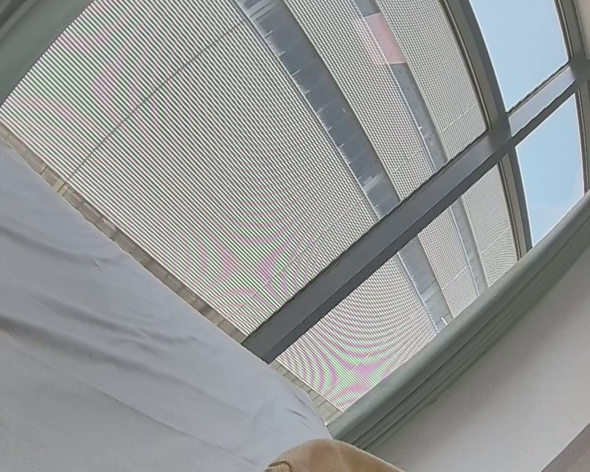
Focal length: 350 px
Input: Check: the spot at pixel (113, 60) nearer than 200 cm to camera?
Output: Yes.
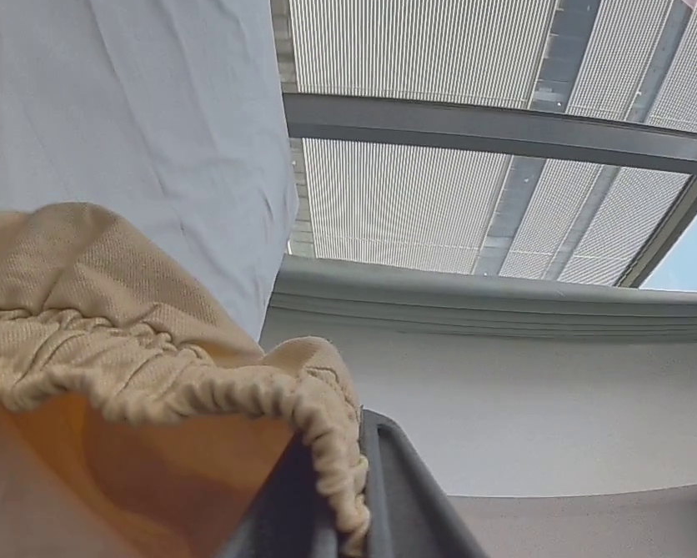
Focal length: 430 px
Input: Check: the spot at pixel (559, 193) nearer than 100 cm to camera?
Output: No.
